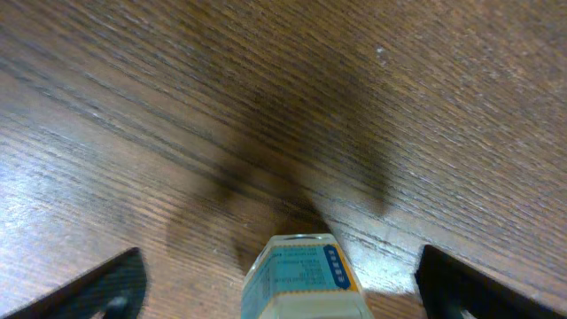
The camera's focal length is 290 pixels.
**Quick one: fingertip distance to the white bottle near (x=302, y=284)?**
1.4 cm.

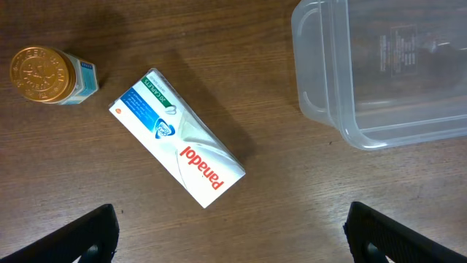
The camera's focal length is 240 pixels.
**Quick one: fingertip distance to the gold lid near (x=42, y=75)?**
16.7 cm.

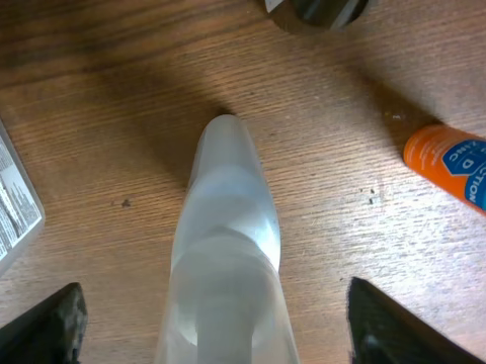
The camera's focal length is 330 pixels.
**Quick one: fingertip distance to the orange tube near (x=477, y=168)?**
11.5 cm.

